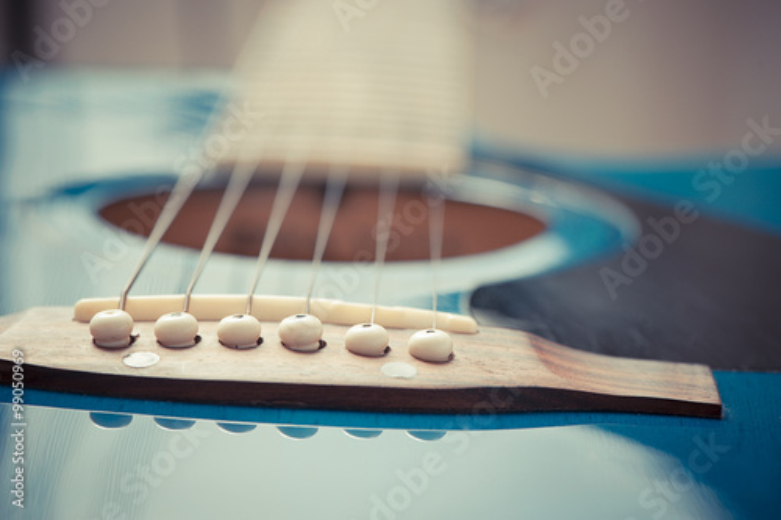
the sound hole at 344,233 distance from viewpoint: 30.5 cm
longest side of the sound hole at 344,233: 11.9 cm
